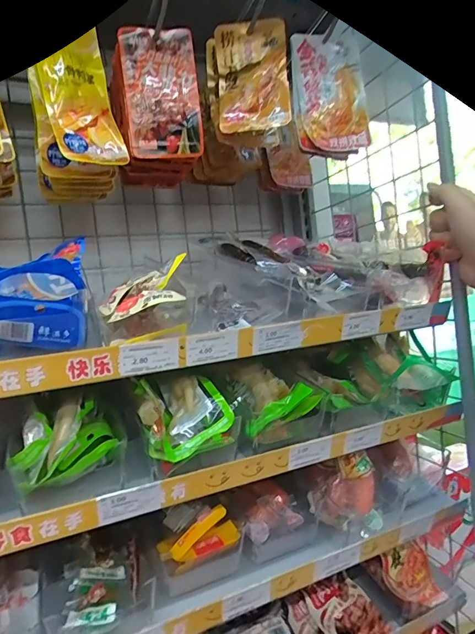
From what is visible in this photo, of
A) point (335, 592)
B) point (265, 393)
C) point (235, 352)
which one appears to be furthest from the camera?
point (335, 592)

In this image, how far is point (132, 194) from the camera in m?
0.69

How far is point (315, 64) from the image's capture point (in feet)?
1.86

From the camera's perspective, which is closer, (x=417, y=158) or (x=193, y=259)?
(x=417, y=158)

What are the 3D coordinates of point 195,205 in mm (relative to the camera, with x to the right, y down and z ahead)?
(-75, -201, 739)

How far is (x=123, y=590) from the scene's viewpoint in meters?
0.39

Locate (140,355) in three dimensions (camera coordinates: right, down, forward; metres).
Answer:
(-0.086, 0.034, 0.364)

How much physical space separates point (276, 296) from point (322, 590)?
0.38 metres

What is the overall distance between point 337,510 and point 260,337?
0.25 meters

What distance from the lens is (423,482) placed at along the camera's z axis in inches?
22.33

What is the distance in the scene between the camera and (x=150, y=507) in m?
0.37

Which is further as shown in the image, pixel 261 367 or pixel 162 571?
pixel 261 367

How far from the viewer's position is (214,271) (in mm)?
694

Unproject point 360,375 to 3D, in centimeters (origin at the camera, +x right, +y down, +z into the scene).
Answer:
(16.5, 7.9, 55.0)

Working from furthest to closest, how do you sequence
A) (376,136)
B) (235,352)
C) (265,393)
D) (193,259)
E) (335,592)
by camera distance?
1. (193,259)
2. (376,136)
3. (335,592)
4. (265,393)
5. (235,352)

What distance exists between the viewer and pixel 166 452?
1.227 feet

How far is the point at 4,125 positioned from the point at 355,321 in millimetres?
426

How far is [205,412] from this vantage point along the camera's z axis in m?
0.40

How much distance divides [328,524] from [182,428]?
0.24 metres

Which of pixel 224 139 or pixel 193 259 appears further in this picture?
pixel 193 259

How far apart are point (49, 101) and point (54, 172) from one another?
0.245 feet

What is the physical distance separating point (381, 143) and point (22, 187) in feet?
1.78

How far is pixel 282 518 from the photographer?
0.47 m
